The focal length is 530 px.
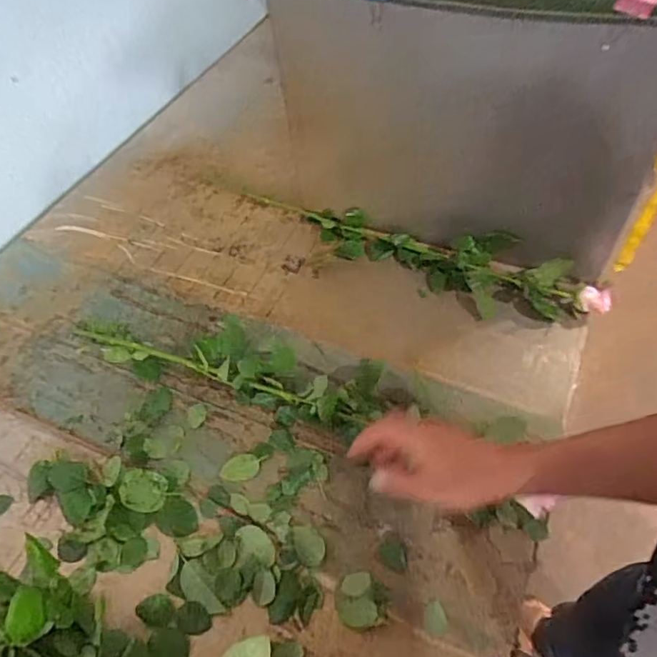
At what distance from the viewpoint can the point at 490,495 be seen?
1.512ft

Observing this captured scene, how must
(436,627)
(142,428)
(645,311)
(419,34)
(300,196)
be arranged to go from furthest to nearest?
(645,311) > (300,196) > (142,428) > (419,34) > (436,627)

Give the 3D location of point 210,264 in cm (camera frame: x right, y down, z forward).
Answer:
(-20.2, -10.9, 89.8)

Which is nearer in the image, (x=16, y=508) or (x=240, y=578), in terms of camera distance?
(x=240, y=578)

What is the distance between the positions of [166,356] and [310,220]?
0.362 m

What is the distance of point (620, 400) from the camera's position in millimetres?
1504

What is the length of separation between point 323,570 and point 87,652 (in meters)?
0.248

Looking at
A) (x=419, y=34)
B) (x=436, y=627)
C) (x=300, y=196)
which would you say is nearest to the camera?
(x=436, y=627)

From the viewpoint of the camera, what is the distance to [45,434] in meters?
0.717

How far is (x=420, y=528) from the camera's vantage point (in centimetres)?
61.2

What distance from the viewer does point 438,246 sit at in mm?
856

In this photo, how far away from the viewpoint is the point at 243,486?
65.5cm

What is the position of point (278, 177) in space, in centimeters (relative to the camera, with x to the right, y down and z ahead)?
(-9.5, -28.8, 100.6)

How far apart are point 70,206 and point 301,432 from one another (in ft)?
2.163

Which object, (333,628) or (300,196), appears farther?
(300,196)

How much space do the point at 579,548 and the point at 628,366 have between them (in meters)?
0.676

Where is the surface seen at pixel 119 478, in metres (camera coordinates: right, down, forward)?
(-0.259, 0.186, 0.652)

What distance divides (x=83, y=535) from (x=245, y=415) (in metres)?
0.239

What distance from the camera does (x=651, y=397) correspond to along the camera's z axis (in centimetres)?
147.7

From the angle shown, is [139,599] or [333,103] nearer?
[139,599]

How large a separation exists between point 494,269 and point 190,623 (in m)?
0.631

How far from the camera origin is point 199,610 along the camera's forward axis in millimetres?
576

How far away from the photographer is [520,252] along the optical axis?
2.691 feet
